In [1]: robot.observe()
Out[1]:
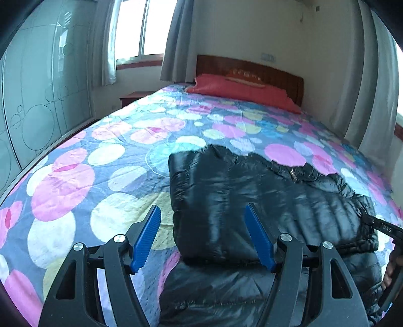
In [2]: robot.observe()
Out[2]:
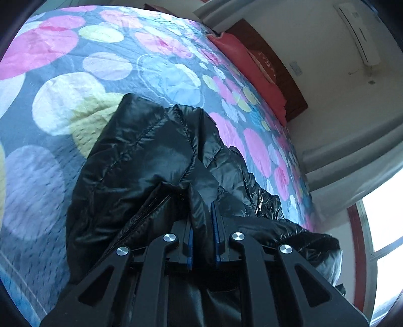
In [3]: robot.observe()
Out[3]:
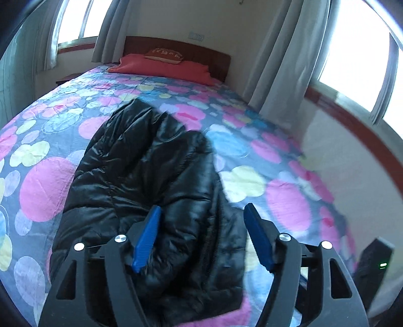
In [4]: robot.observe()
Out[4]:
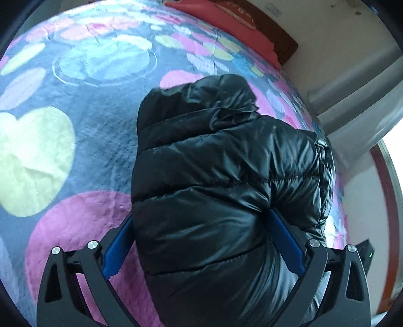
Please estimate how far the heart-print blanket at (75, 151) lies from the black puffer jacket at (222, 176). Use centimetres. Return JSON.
{"estimate_cm": 11}
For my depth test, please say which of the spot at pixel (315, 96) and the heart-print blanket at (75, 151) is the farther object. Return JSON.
{"estimate": "spot at pixel (315, 96)"}
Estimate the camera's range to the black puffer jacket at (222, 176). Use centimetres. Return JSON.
{"estimate_cm": 9}
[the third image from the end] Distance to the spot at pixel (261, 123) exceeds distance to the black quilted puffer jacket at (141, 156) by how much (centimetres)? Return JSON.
{"estimate_cm": 47}
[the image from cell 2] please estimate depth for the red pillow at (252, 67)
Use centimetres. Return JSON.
{"estimate_cm": 94}
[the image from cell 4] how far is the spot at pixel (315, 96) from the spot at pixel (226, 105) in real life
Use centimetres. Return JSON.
{"estimate_cm": 100}
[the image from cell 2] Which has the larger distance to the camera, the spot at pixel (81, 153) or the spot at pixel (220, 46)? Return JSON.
{"estimate": "spot at pixel (220, 46)"}
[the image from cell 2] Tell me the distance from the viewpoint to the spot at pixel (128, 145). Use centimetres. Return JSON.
{"estimate_cm": 11}
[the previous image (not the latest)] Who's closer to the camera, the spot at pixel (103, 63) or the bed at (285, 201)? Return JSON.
{"estimate": "bed at (285, 201)"}
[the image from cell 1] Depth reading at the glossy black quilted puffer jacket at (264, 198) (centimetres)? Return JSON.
{"estimate_cm": 22}
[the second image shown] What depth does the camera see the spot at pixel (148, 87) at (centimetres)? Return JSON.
{"estimate_cm": 19}
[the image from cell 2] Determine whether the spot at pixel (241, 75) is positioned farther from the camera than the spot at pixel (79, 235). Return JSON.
{"estimate": true}
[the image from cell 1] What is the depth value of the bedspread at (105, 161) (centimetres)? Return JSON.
{"estimate_cm": 30}
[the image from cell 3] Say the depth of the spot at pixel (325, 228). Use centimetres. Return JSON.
{"estimate_cm": 32}
